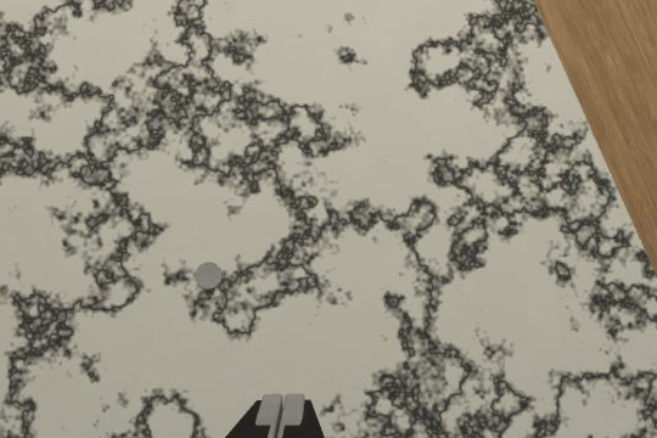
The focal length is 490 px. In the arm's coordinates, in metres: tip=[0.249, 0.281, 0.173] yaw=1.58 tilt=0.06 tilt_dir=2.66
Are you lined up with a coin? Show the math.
Coin: pixel (208, 275)
Where the gripper would land: (297, 314)
Offset right in the image: about -0.072 m
Offset up in the image: about 0.033 m
Image right, in the arm's axes = (cos(yaw), sin(yaw)) = (cos(1.58), sin(1.58)) = (-0.009, 1.000)
Image up, in the arm's axes = (-sin(yaw), cos(yaw)) = (-1.000, -0.009)
Move = offset right * image right + offset up * image up = -0.072 * (-0.009, 1.000) + 0.033 * (-1.000, -0.009) = (-0.032, -0.072) m
Target = tip + move = (0.249, 0.281) + (-0.032, -0.072) = (0.217, 0.209) m
Distance to move = sqrt((-0.032)^2 + (-0.072)^2) = 0.079 m
Lined up (within 0.02 m)? 0.079 >= 0.02, so no
